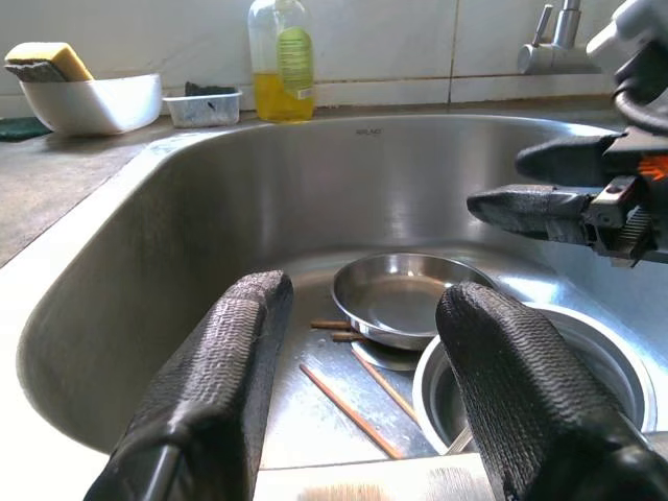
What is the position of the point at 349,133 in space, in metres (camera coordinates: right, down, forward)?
(0.016, -0.138, 0.504)

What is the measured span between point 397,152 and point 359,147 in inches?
1.83

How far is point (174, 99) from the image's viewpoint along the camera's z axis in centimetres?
44.3

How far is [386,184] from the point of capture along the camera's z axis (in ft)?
1.749

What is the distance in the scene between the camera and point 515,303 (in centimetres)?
8.1

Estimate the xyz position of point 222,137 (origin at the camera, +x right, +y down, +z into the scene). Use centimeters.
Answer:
(-11.7, -11.6, 44.2)

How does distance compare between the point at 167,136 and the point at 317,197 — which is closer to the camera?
the point at 167,136

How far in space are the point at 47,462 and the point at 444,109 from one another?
0.527m

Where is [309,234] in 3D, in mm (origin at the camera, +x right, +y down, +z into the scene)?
(-33, -19, 539)

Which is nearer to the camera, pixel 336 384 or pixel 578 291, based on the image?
pixel 336 384

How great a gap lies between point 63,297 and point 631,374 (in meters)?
0.373

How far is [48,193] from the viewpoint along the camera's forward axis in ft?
0.949

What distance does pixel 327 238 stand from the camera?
0.550m

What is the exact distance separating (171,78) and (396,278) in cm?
36.5

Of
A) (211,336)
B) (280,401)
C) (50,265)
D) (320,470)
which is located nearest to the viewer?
(211,336)

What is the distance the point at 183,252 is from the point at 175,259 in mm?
21

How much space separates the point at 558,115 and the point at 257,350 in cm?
52.6

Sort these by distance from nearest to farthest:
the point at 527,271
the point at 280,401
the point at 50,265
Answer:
the point at 50,265, the point at 280,401, the point at 527,271

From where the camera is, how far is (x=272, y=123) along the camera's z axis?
47.9 centimetres

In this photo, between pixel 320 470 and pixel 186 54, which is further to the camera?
pixel 186 54

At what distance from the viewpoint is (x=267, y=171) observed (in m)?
0.485

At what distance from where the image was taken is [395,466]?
97mm

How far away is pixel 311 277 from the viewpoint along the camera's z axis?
53.1 centimetres
